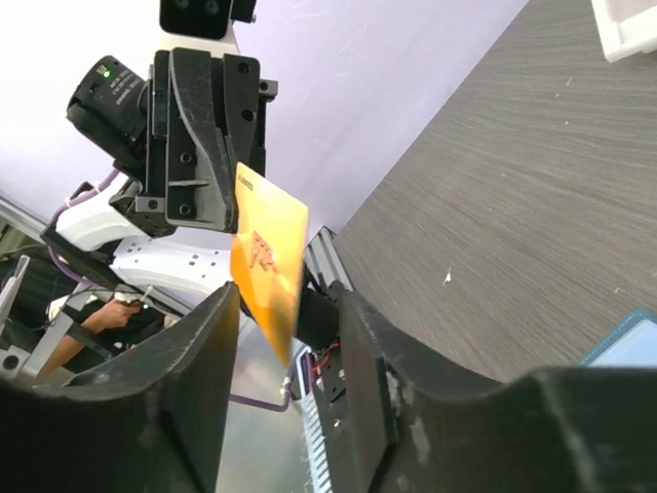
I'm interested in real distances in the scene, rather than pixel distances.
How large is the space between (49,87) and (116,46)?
0.408 feet

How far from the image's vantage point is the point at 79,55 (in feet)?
2.099

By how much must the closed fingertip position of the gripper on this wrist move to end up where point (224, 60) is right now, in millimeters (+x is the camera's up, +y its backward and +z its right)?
(124, -100, -45)

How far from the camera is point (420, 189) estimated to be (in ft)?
2.022

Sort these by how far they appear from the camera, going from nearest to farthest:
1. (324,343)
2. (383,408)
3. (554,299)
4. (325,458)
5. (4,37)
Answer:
1. (383,408)
2. (554,299)
3. (325,458)
4. (324,343)
5. (4,37)

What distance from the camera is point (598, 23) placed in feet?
1.315

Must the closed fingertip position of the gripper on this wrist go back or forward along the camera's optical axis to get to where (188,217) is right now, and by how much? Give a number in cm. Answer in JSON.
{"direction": "forward", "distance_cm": 10.1}

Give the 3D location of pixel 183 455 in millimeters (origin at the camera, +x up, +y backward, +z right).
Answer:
(-36, -74, -25)

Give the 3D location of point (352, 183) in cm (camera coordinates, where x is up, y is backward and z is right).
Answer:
(11.4, -81.0, 4.2)

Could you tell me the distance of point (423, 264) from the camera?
507 millimetres

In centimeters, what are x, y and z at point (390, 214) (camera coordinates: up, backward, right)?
(4.6, -64.6, 8.8)

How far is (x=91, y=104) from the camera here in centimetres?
30.0

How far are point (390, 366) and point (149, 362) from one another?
0.148ft

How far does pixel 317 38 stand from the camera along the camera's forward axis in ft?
2.319

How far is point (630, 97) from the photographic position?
400mm

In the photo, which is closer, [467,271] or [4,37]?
[467,271]

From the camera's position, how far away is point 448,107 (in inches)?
27.32

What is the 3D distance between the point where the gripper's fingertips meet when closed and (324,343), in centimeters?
40.1

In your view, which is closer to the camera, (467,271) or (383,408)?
(383,408)

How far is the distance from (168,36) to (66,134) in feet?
1.744

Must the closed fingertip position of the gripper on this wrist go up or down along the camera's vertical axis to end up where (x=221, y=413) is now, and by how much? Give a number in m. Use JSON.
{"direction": "down", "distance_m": 0.025}

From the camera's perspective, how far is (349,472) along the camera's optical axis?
39.9 cm

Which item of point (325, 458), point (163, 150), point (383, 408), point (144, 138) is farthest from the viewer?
point (325, 458)

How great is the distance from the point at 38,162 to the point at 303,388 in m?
0.560

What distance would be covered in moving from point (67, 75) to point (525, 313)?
69.9 centimetres

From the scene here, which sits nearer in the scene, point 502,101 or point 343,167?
point 502,101

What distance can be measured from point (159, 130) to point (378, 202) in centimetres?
48.6
